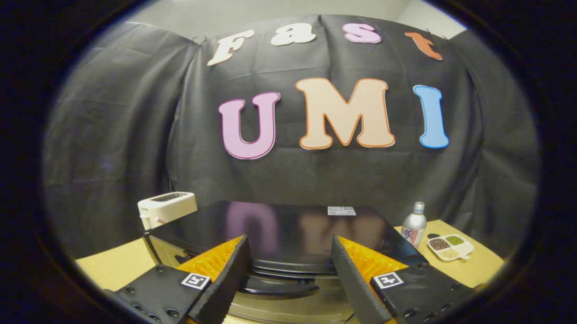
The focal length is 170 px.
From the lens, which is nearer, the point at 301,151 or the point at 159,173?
the point at 301,151

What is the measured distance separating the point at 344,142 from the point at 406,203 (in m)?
0.352

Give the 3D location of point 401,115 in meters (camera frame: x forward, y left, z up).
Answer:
(0.485, -0.396, 0.197)

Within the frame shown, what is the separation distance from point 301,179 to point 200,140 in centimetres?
52.5

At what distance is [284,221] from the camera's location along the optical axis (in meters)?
0.234

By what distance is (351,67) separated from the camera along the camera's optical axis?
528mm

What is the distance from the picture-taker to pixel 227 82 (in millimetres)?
697

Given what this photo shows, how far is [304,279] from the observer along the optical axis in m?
0.108

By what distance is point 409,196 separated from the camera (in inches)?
19.50

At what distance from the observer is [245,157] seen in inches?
25.87

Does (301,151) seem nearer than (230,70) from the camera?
Yes

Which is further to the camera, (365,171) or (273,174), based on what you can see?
(273,174)

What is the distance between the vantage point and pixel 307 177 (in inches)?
23.04

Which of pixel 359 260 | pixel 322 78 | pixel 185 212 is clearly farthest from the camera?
pixel 322 78

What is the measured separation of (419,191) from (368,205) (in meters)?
0.217

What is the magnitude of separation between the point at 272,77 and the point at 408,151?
24.13 inches

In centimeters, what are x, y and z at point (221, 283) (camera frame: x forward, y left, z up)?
(6.3, 3.8, -7.5)

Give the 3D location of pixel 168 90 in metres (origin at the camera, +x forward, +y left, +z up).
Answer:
(0.717, 0.700, 0.495)

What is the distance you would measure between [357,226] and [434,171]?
529 mm

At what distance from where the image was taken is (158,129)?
0.700 meters

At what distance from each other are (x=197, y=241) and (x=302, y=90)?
606 millimetres

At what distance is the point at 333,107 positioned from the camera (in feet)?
1.787

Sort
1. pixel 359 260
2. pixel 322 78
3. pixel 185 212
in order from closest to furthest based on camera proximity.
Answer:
pixel 359 260 → pixel 185 212 → pixel 322 78
